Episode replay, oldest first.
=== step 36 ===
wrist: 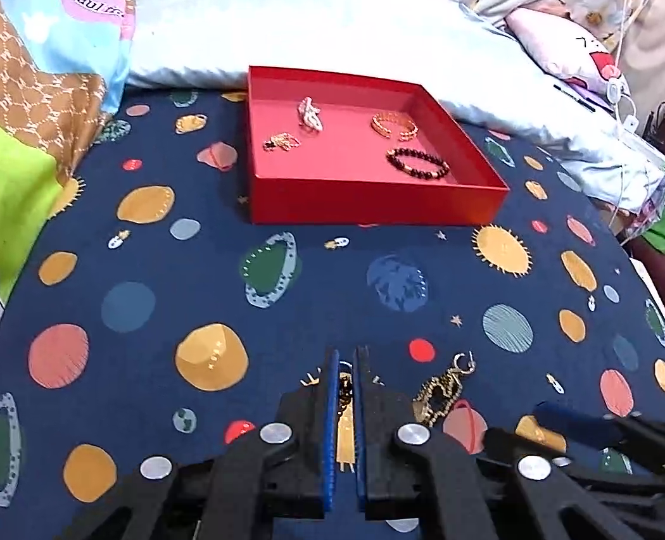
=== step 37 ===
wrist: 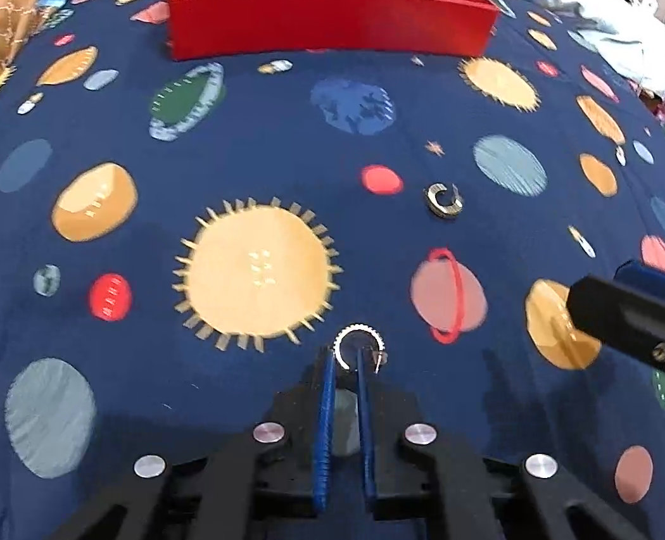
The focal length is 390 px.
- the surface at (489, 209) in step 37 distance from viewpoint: 19 centimetres
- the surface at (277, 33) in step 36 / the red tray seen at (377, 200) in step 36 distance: 42 centimetres
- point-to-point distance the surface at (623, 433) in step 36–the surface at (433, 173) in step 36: 33 centimetres
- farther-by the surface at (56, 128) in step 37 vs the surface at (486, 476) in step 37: 12 centimetres
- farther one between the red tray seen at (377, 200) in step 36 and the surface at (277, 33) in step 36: the surface at (277, 33) in step 36
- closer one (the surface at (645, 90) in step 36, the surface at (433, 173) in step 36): the surface at (433, 173) in step 36
